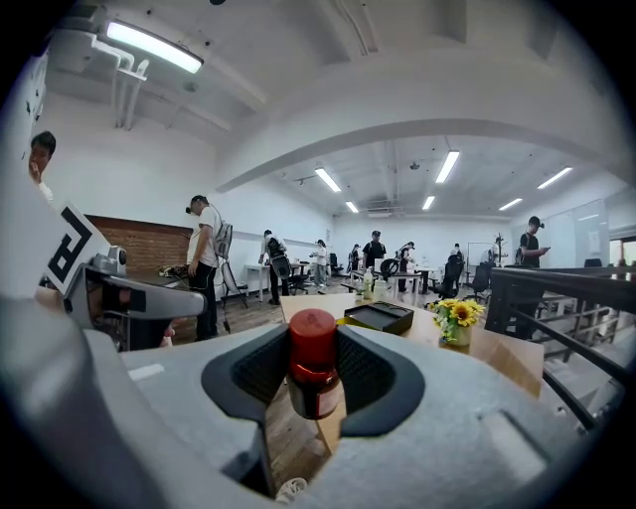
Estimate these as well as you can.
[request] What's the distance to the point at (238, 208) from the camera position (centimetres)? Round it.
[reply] 298 centimetres
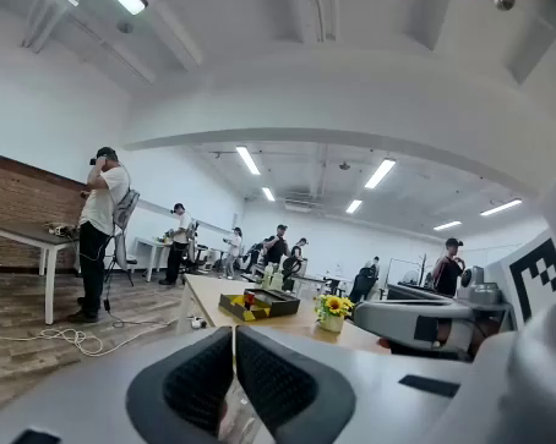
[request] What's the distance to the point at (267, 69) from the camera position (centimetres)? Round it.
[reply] 182 centimetres
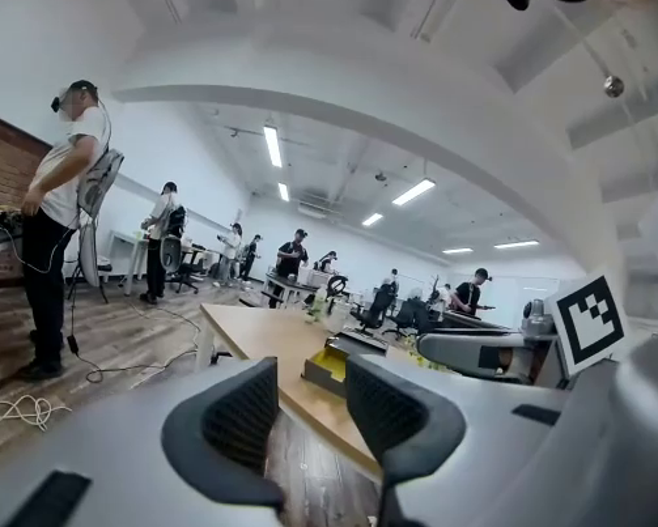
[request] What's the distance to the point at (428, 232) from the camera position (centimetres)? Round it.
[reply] 587 centimetres
